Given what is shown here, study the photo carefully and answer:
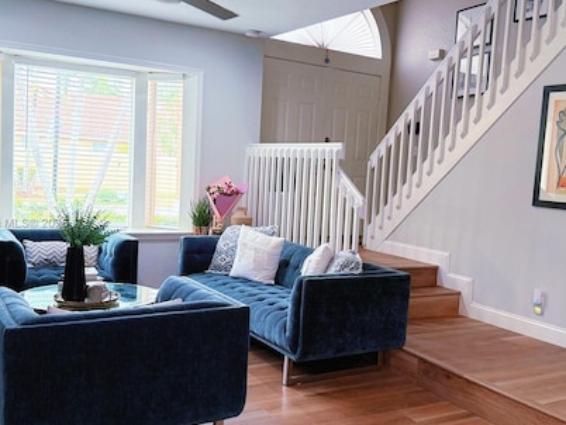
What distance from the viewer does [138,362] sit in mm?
2527

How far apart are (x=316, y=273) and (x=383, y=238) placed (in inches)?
82.5

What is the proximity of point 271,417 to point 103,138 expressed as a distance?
3505mm

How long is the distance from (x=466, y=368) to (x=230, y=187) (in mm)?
2999

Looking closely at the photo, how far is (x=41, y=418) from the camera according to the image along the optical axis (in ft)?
7.79

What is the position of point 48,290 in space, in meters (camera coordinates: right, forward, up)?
(-1.42, 3.87, -0.48)

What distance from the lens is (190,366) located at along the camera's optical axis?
8.66 ft

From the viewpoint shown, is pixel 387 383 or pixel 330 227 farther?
pixel 330 227

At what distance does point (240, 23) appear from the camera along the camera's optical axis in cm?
552

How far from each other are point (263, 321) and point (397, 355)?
0.97 m

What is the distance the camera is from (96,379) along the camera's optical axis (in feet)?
8.03

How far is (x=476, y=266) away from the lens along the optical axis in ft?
16.1

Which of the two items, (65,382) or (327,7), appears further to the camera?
(327,7)

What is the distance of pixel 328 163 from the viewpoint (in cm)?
493

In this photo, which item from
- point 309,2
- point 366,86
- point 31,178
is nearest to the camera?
point 309,2

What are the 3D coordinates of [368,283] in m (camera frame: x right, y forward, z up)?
(0.54, 3.83, -0.45)

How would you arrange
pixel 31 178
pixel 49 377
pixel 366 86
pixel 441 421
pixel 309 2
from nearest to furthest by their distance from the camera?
1. pixel 49 377
2. pixel 441 421
3. pixel 309 2
4. pixel 31 178
5. pixel 366 86

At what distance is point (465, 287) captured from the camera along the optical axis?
16.5ft

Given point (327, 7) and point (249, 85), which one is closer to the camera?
point (327, 7)

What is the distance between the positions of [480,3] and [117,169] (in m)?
3.88

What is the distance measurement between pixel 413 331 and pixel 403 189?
64.2 inches

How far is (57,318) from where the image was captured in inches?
94.9

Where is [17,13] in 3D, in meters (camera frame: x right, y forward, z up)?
(-2.14, 5.21, 1.62)
